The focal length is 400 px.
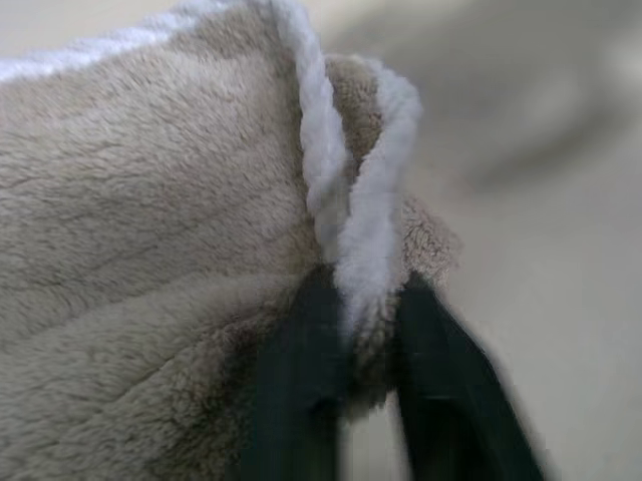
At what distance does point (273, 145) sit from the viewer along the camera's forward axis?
10.3 centimetres

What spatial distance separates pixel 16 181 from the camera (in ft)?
0.30

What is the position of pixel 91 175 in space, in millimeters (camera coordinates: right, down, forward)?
(-54, -16, 93)

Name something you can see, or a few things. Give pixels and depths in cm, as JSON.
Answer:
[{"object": "white edging", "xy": [350, 231], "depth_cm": 8.0}]

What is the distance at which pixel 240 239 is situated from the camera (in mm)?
97

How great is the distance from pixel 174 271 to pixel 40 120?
5.0 cm

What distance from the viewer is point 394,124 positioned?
0.320ft

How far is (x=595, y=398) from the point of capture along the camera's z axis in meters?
0.11

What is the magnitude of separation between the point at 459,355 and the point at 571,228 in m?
0.09

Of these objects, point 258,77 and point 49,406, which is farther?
point 258,77

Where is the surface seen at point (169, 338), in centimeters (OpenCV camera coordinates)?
(-3.0, 1.9, 7.7)

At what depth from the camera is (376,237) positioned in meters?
0.08

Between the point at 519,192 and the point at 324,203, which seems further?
the point at 519,192

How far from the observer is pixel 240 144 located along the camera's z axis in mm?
102

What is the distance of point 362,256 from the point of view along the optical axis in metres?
0.07

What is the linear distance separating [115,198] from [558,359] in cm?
12.7

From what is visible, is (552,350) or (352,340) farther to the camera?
(552,350)
